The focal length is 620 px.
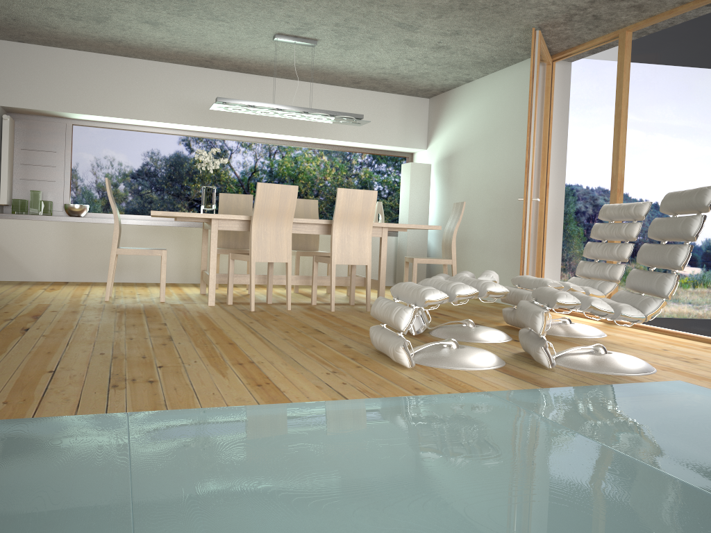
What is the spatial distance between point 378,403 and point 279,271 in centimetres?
512

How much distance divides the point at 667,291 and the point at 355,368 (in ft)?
5.23

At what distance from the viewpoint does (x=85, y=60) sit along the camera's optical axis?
21.4ft

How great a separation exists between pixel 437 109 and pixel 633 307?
201 inches

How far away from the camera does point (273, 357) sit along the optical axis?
123 inches

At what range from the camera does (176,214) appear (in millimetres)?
4850

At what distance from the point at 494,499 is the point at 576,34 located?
4.76 metres

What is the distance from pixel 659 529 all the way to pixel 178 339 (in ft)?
8.85

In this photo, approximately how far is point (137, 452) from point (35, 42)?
5.90 m

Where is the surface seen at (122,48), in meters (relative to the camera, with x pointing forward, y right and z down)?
(6.36, -2.41, -2.06)

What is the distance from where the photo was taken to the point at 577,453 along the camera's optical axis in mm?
1895

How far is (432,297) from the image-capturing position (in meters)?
2.97

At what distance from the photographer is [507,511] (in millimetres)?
1468

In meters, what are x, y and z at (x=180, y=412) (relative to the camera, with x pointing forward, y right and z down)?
(2.13, -0.60, 0.57)

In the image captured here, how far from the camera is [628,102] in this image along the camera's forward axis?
5.04m

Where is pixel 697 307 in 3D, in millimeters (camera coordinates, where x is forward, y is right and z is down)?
(4375, 2431, 425)

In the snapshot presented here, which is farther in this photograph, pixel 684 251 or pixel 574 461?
pixel 684 251

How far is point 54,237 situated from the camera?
6.48 meters

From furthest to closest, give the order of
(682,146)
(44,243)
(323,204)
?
(323,204) → (44,243) → (682,146)

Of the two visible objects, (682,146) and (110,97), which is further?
(110,97)

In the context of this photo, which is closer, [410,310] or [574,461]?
[574,461]

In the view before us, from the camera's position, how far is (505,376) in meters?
2.93

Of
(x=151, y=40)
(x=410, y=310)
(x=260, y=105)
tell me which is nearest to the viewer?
(x=410, y=310)
